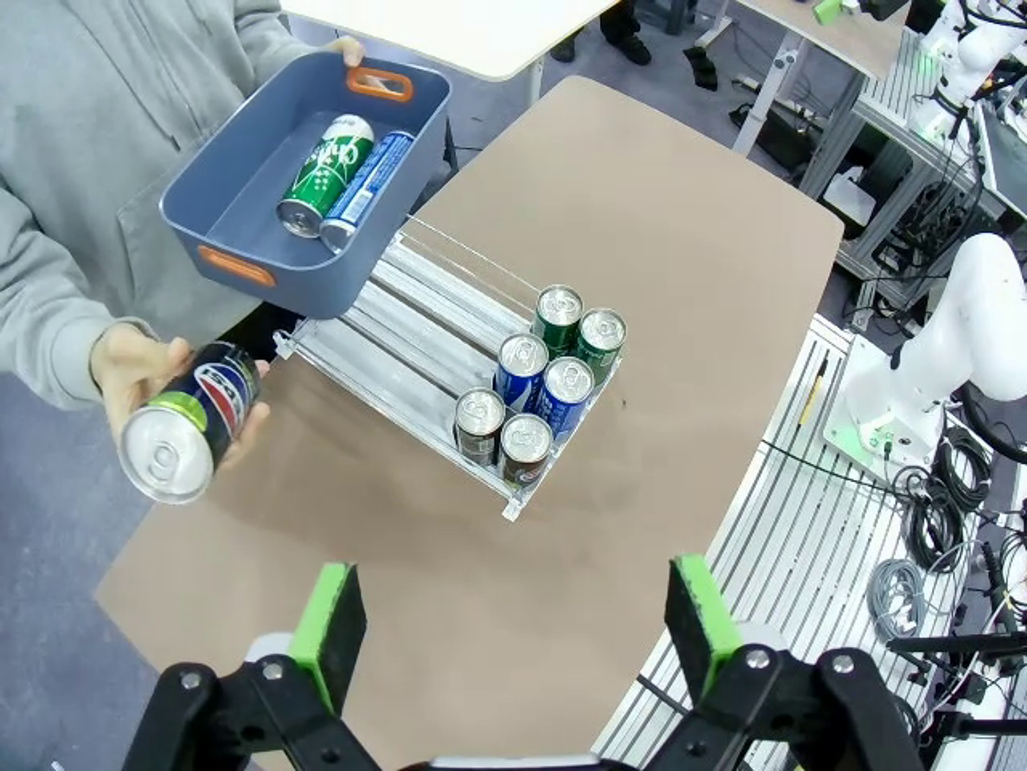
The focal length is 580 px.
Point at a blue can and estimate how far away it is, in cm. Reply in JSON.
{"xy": [568, 381], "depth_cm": 58.2}
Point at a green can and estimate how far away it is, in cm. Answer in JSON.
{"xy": [340, 153], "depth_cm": 50.8}
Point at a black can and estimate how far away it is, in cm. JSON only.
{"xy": [177, 440], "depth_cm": 31.5}
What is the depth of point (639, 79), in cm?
241.7
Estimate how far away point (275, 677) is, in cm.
9.3
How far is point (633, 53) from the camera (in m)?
2.45
